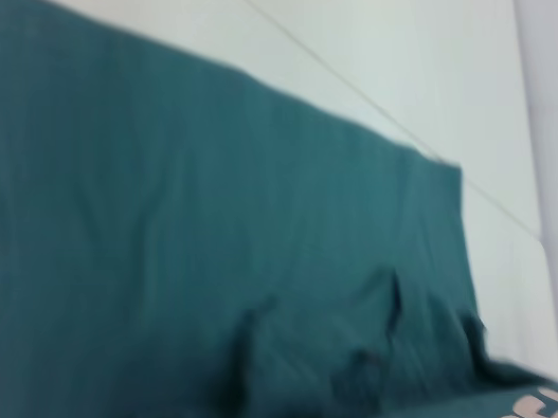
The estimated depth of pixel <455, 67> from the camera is 29.7 in.
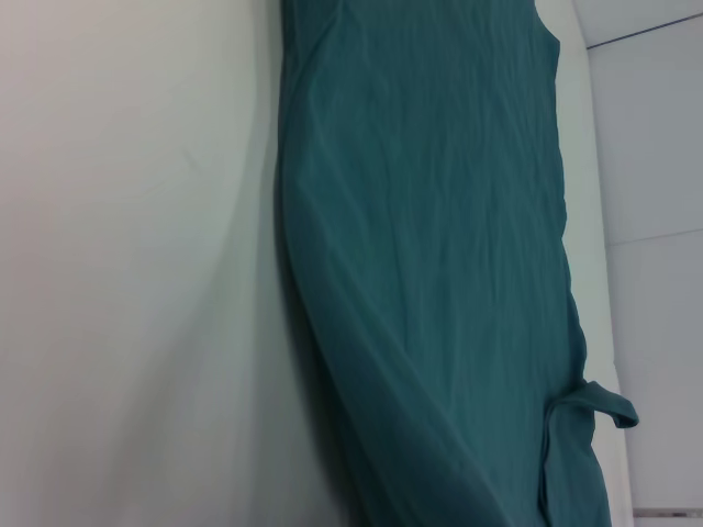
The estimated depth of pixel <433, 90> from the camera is 15.5 in.
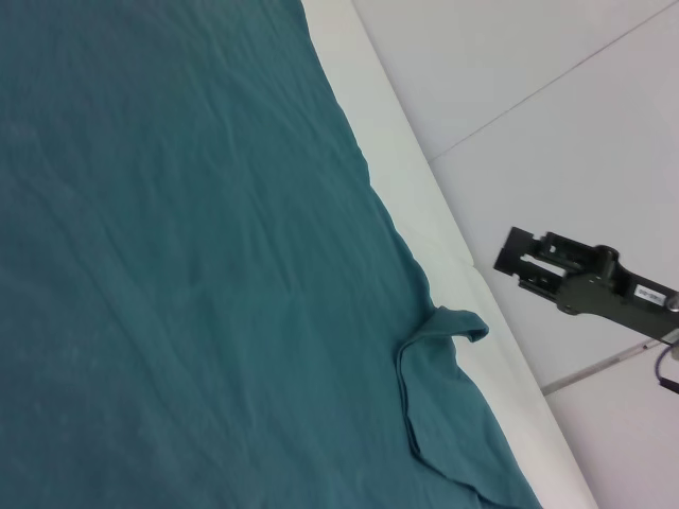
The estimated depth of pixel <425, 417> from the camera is 18.6 in.
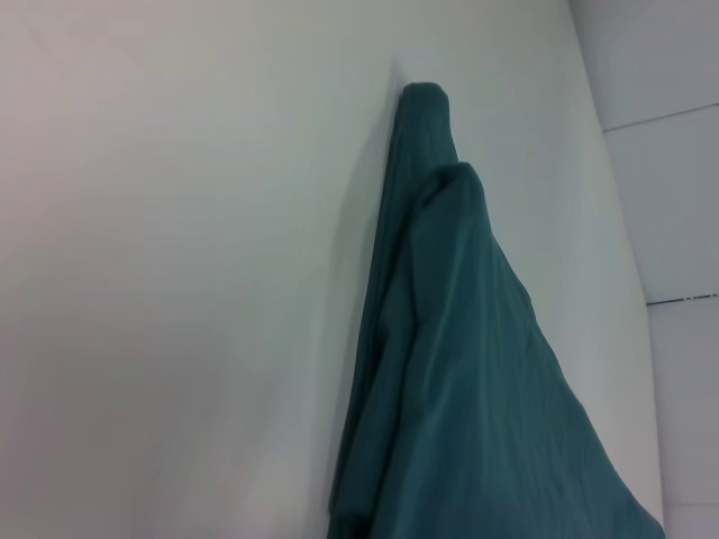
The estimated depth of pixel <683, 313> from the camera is 46.1 in.
